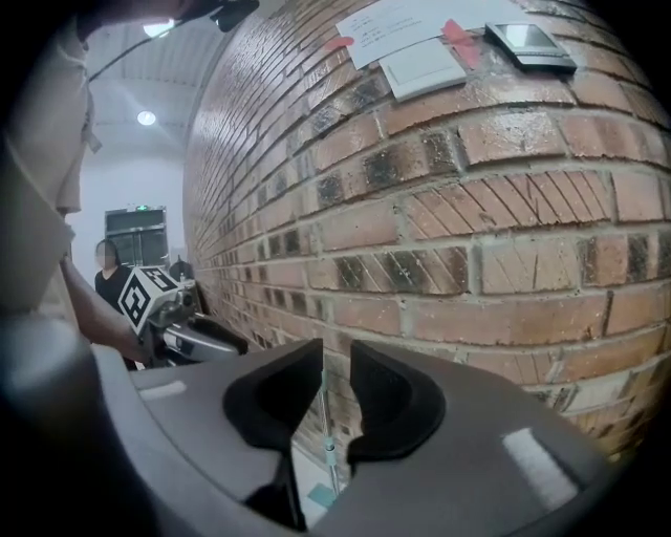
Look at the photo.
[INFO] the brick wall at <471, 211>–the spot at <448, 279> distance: 0.07 m.
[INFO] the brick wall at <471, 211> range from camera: 0.12 m.
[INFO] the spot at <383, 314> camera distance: 0.20 m.
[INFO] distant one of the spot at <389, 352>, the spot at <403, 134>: The spot at <403, 134>.
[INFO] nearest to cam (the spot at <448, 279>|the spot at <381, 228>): The spot at <448, 279>.
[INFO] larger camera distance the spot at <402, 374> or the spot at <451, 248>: The spot at <451, 248>.
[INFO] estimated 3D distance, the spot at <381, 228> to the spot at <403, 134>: 0.11 m.
